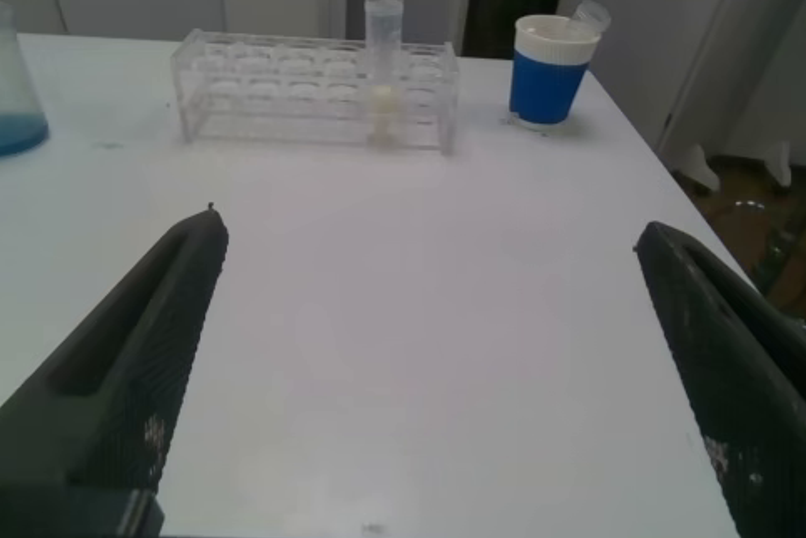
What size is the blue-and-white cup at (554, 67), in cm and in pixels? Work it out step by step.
True size: about 10.1 cm
Opposite edges: (550, 125), (559, 17)
Apparent size = sqrt((559 - 550)^2 + (125 - 17)^2) = 108 px
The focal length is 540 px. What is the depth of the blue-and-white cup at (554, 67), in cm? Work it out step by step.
Depth = focal length * true size / apparent size = 540 * 10.1 / 108 = 50.5 cm
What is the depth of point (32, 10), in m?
1.30
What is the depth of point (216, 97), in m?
0.48
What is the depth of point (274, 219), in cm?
39.9
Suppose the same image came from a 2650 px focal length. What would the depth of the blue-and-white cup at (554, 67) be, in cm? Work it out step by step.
Depth = focal length * true size / apparent size = 2650 * 10.1 / 108 = 247.8 cm
